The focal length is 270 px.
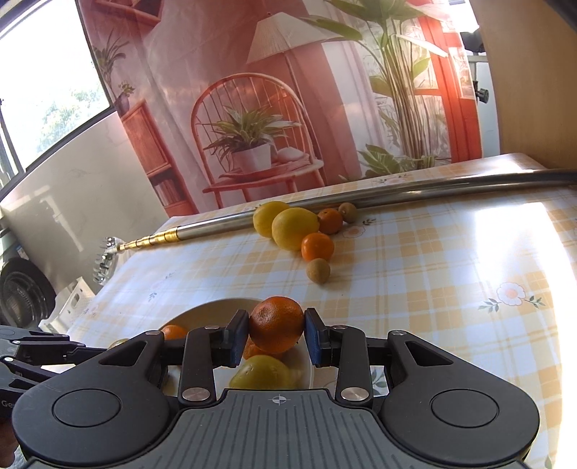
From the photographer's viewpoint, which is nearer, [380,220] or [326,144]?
[380,220]

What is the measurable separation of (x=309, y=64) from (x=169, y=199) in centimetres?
77.6

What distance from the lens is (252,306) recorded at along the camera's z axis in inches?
10.31

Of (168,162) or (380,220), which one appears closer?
(380,220)

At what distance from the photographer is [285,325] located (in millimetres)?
126

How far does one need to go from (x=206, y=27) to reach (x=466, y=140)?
830 mm

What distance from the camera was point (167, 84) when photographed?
2.469 feet

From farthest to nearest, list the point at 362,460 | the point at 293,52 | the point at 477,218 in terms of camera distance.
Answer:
the point at 293,52
the point at 477,218
the point at 362,460

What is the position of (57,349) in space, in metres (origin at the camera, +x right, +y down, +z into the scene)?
(-0.183, 0.081, 0.159)

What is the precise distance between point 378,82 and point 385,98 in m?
0.05

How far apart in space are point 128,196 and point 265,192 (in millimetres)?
809

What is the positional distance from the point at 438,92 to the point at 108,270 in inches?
40.71

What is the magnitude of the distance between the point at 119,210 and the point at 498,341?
4.987 feet

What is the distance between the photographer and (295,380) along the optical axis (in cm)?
17.6

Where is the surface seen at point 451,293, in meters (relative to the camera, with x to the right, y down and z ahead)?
(0.162, 0.037, 0.209)

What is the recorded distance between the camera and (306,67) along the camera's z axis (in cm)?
61.5

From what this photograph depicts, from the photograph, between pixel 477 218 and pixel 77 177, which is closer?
pixel 477 218

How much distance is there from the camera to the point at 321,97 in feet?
2.17

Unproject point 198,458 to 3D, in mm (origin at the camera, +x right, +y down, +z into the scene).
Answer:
(-14, 38, 38)

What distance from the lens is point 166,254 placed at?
20.25 inches

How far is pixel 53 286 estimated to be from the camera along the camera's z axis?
3.881 ft

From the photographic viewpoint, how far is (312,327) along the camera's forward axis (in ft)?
0.36

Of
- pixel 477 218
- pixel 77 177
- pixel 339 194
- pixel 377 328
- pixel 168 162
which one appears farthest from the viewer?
pixel 77 177
